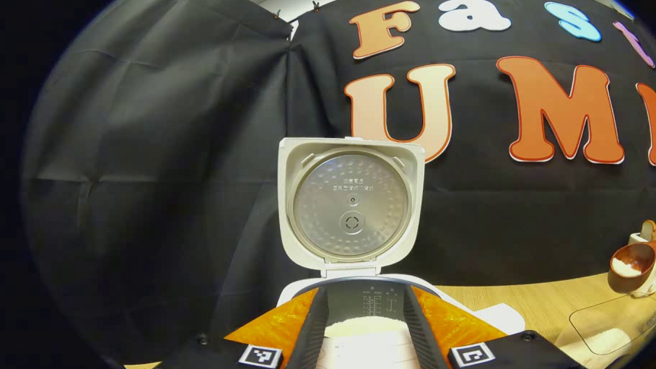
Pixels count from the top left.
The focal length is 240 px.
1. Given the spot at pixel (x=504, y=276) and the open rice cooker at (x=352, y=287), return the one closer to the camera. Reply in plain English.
Comparing the spot at pixel (x=504, y=276) with the open rice cooker at (x=352, y=287), the nearer to the camera is the open rice cooker at (x=352, y=287).
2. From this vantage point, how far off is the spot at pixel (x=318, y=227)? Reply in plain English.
In this image, the depth of the spot at pixel (x=318, y=227) is roughly 0.365 m.
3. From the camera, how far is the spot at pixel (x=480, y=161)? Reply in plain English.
The spot at pixel (x=480, y=161) sits 0.439 m from the camera.
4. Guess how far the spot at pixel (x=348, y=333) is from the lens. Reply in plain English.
The camera is separated from the spot at pixel (x=348, y=333) by 0.316 m.
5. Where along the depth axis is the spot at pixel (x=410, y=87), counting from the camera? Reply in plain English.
The depth of the spot at pixel (x=410, y=87) is 0.535 m.
